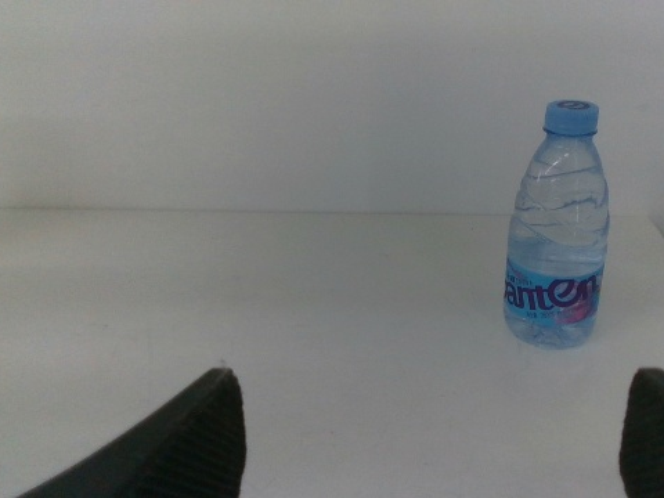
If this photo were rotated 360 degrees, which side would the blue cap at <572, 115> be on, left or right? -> right
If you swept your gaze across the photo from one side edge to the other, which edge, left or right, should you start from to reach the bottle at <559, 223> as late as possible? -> left
